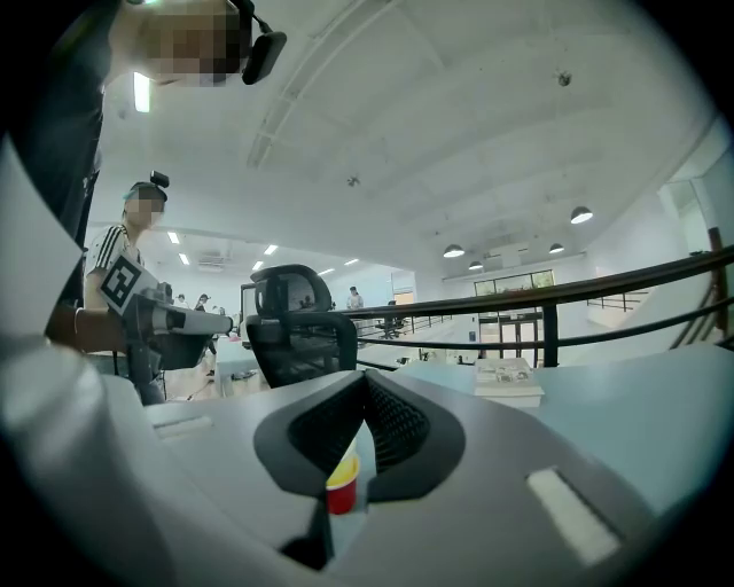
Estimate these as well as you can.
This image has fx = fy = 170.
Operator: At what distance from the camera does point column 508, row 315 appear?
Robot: 575 cm
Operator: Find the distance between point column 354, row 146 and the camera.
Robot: 239 cm
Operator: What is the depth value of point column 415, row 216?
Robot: 464 cm
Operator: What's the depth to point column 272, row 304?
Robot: 50 cm
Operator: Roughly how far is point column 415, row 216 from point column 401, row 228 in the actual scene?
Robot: 54 cm
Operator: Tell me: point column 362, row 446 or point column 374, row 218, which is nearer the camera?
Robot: Point column 362, row 446
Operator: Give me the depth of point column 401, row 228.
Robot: 490 cm
